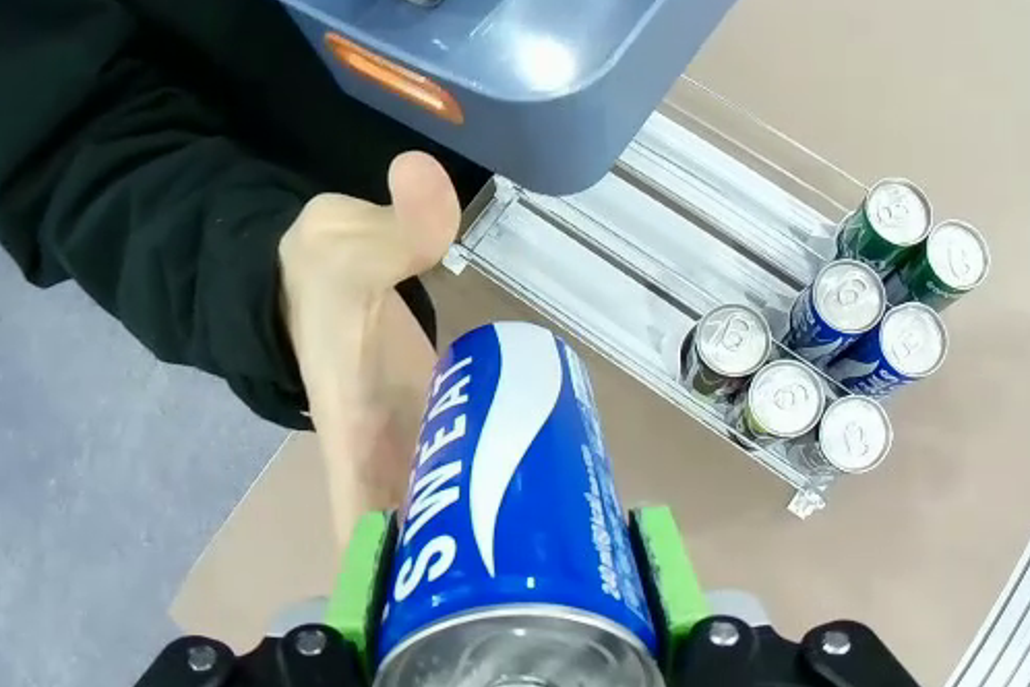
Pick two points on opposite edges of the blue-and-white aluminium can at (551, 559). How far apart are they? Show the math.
Physical span ~ 4.3 cm
Endpoints: (399, 540), (637, 570)
Apparent span = sqrt((637 - 399)**2 + (570 - 540)**2) = 240 px
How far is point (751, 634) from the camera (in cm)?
10.1
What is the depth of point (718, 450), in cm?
58.9
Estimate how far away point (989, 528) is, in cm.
53.6
